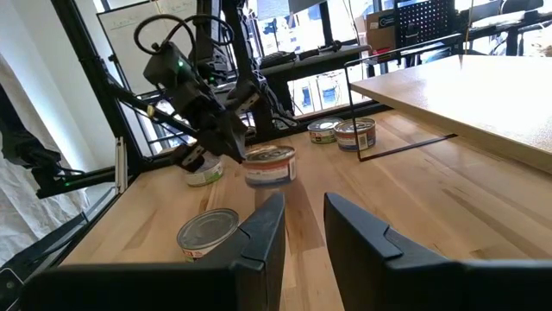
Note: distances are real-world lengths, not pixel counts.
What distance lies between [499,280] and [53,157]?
95.4cm

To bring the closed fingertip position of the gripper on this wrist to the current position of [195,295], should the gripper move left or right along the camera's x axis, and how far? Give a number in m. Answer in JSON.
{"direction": "left", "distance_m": 0.022}

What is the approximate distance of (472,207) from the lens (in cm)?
34.0

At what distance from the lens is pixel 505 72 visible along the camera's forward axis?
32.1 cm

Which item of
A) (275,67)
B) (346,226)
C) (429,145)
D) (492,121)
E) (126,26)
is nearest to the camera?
(346,226)

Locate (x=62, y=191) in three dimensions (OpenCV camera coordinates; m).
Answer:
(-0.606, 0.095, 0.766)

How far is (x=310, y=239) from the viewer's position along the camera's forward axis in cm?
35.8

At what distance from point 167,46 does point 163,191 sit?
312mm

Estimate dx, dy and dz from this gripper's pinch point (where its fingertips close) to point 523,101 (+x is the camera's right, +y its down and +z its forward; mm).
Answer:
(193, -65, 124)

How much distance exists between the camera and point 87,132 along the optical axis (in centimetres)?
290.2

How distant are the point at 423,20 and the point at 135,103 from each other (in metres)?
2.17

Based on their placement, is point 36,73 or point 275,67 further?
point 36,73

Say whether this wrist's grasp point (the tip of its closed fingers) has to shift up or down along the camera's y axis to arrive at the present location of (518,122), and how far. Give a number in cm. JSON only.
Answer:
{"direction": "up", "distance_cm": 4.4}

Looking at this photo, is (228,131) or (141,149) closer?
(228,131)

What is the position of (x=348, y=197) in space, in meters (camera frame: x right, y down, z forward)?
(0.102, 0.061, 0.424)

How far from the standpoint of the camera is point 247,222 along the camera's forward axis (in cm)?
7.6

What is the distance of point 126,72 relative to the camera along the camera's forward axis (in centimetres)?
255.9

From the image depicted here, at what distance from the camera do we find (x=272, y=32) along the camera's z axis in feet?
8.75

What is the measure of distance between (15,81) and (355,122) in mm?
2874

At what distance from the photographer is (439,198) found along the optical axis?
0.37 meters

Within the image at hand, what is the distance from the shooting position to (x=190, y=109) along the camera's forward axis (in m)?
0.42

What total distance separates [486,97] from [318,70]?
80.3cm

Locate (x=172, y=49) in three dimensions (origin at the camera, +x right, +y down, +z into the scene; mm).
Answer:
(-176, -173, 448)

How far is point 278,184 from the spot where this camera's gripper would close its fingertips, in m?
0.38

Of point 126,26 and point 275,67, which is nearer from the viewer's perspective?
point 275,67

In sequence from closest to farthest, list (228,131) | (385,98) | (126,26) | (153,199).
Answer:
1. (385,98)
2. (228,131)
3. (153,199)
4. (126,26)

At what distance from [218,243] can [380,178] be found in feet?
0.89
